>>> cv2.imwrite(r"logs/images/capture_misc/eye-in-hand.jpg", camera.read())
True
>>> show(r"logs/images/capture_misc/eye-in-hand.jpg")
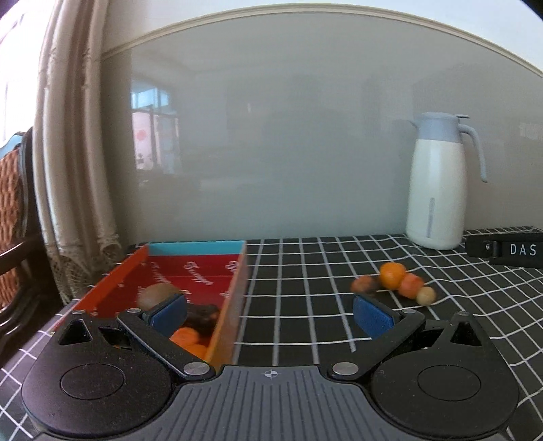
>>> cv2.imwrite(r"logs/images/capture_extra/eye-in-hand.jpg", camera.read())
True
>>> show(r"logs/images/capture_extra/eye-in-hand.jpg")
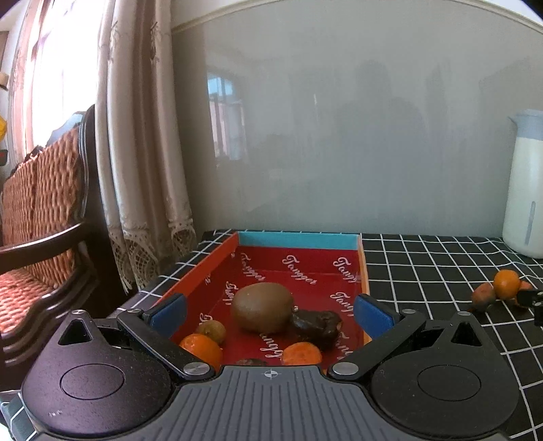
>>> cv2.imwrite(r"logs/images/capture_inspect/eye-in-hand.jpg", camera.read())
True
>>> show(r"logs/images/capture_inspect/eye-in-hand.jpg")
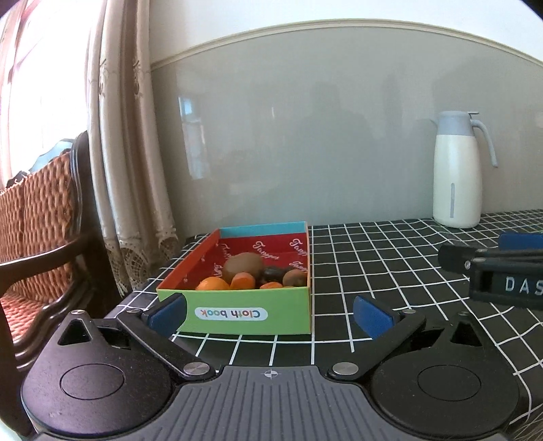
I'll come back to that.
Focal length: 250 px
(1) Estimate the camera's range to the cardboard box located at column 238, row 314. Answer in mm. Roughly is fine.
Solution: Looks like 239 mm.
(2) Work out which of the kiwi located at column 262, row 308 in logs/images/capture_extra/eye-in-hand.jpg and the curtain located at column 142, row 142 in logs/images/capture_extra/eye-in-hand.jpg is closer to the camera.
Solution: Looks like the kiwi.
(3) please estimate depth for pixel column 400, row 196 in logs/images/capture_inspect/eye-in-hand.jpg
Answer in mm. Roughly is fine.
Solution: Its depth is about 565 mm.
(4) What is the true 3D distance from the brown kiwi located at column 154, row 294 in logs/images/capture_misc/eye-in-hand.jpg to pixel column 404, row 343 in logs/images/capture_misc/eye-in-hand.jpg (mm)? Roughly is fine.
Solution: Best guess: 253 mm.
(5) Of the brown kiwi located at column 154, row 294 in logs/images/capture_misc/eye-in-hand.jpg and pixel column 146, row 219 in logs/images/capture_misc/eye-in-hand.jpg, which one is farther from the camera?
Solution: I'd go with pixel column 146, row 219 in logs/images/capture_misc/eye-in-hand.jpg.
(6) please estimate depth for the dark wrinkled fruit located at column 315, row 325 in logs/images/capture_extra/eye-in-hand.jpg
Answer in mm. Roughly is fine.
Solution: Close to 189 mm.
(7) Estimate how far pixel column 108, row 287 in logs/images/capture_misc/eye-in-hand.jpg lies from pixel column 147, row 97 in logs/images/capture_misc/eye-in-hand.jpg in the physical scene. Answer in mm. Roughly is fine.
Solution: I get 454 mm.
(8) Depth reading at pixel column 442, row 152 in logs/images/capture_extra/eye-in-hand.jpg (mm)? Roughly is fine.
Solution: It's roughly 377 mm from the lens.
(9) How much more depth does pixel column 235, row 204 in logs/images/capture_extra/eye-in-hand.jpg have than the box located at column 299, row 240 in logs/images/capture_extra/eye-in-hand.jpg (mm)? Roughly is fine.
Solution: by 233 mm
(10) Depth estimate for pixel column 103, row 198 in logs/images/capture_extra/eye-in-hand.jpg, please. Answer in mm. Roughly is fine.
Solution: Pixel column 103, row 198 in logs/images/capture_extra/eye-in-hand.jpg sits about 469 mm away.
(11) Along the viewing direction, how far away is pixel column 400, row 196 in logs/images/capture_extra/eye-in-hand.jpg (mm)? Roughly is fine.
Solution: 432 mm.
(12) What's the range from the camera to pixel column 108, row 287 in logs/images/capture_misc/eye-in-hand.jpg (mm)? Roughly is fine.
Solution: Approximately 258 mm.
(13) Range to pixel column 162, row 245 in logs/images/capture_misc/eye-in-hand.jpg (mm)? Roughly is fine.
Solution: About 366 mm from the camera.
